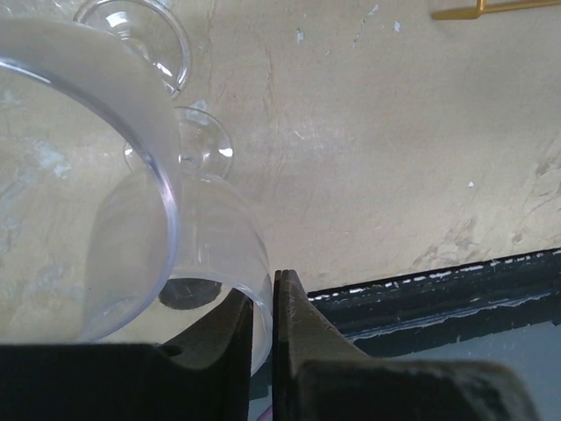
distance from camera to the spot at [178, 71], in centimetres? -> ~24.5 centimetres
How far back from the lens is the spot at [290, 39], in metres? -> ~0.251 metres
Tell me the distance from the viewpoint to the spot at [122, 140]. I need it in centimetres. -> ~25.4 centimetres
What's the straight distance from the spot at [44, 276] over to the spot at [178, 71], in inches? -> ~7.4 inches
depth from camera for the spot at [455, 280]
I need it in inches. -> ~15.7 inches
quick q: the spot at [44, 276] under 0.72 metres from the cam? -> Yes
